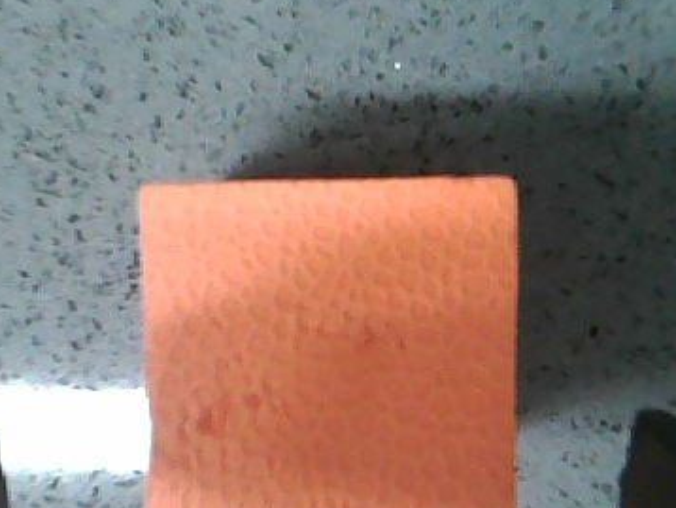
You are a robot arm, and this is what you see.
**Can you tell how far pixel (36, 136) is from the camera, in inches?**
Roughly 8.3 in

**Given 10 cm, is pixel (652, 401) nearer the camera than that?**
No

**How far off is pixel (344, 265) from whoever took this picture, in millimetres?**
Roughly 144 mm

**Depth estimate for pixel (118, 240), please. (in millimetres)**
Roughly 211 mm

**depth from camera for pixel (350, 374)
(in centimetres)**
Roughly 14.5 cm

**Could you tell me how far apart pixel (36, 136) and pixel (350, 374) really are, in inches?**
Roughly 4.2 in

